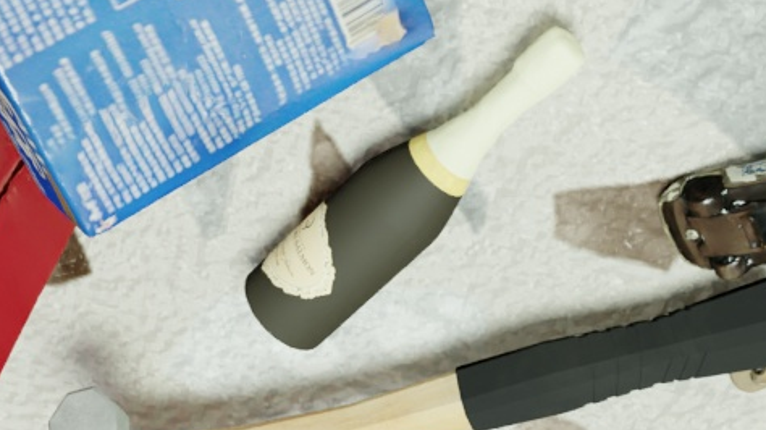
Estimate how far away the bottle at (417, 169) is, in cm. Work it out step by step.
Edges: (260, 325), (577, 40)
Real span ≈ 18.2 cm
Apparent span = sqrt((577 - 260)^2 + (325 - 40)^2) = 426 px
Focal length ≈ 1480 px
Depth = focal length * real span / apparent span = 1480 * 18.2 / 426 = 63.2 cm
